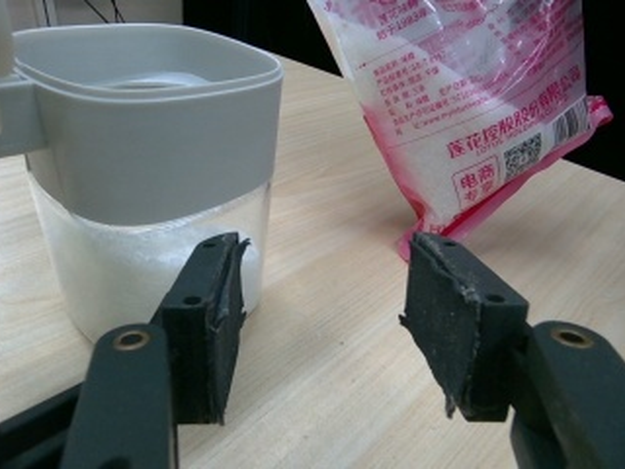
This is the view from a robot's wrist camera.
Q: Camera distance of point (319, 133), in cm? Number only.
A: 37
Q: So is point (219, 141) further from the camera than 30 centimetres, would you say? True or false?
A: false
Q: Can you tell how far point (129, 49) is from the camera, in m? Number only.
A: 0.15
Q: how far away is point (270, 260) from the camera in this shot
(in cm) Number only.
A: 22
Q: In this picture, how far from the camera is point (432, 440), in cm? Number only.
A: 15
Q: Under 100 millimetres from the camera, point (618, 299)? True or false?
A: false
